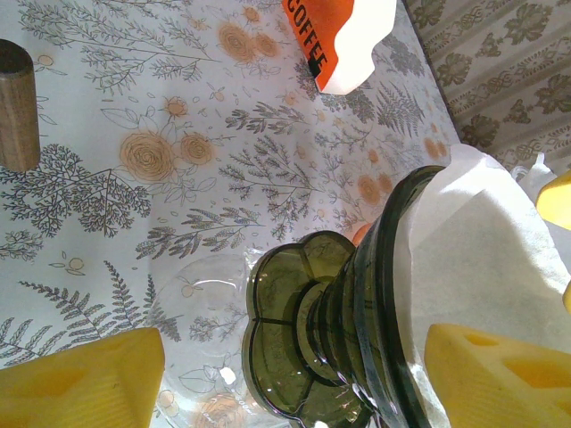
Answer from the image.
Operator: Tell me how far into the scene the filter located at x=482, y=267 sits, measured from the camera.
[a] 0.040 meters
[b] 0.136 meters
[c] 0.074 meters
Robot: b
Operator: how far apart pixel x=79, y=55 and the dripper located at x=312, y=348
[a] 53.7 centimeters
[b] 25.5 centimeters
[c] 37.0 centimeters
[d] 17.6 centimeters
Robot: b
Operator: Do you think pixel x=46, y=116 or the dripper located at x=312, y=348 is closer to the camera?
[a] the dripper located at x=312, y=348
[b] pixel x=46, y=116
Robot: a
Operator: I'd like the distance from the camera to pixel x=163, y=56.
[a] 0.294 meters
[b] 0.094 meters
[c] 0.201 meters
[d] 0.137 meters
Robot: a
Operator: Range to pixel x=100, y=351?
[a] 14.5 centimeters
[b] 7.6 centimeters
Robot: b
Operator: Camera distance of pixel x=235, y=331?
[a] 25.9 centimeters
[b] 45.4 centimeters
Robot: a
